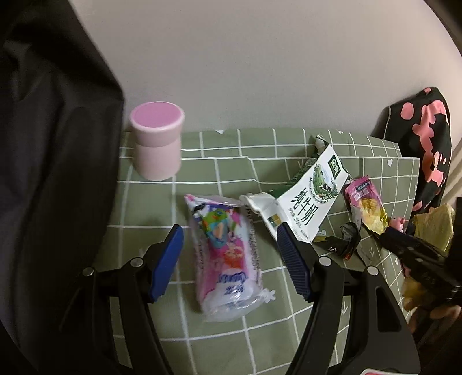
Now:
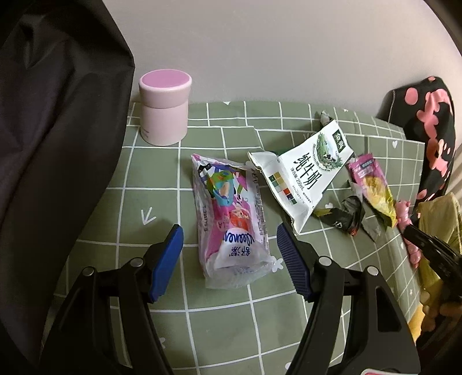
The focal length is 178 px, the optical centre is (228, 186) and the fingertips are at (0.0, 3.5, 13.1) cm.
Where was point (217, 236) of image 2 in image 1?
[213, 276]
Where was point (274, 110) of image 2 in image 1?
[268, 138]
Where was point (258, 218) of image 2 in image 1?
[251, 253]
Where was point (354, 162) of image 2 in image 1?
[350, 185]
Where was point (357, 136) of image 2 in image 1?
[352, 158]
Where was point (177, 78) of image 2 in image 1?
[168, 114]
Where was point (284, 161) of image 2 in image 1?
[282, 203]
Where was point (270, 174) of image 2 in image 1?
[268, 216]
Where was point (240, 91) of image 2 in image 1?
[233, 116]
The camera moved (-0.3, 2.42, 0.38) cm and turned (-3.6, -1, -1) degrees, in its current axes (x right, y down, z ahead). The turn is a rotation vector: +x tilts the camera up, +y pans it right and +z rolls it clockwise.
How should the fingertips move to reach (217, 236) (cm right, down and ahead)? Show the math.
In image 1: (213, 276)
Lens distortion: too large to triangulate
Depth by eye ≈ 11.4 cm
Right of the camera ≈ -0.7 cm
Down from the camera ≈ 3.4 cm
From the fingertips = (right, down, depth) - fingertips = (-0.7, 3.4, 11.4) - (0.0, 3.5, 13.1) = (-0.7, -0.1, -1.7) cm
Would closing now pinch that exact spot? yes
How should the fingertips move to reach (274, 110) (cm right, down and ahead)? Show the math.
In image 1: (268, 138)
Lens distortion: too large to triangulate
Depth by eye ≈ 22.1 cm
Right of the camera ≈ 6.2 cm
Down from the camera ≈ -10.2 cm
From the fingertips = (right, down, depth) - fingertips = (6.2, -10.2, 22.1) - (0.0, 3.5, 13.1) = (6.2, -13.7, 9.0) cm
Would closing now pinch that exact spot? no
